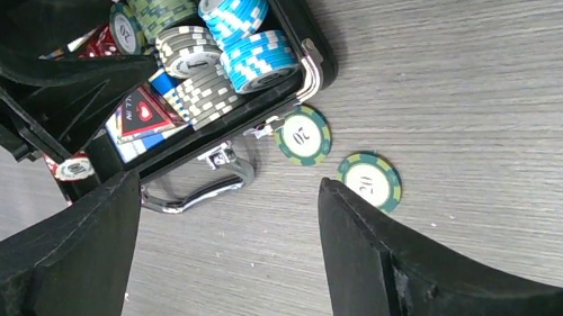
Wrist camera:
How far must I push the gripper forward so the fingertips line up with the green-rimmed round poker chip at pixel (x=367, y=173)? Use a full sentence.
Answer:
The forward distance from the fingertips along the gripper's pointing direction to the green-rimmed round poker chip at pixel (x=367, y=173) is 79 mm.
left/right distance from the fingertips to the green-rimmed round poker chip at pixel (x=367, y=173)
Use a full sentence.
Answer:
Centering the tool tip on the green-rimmed round poker chip at pixel (x=367, y=173) calls for a sideways translation of 79 mm to the right.
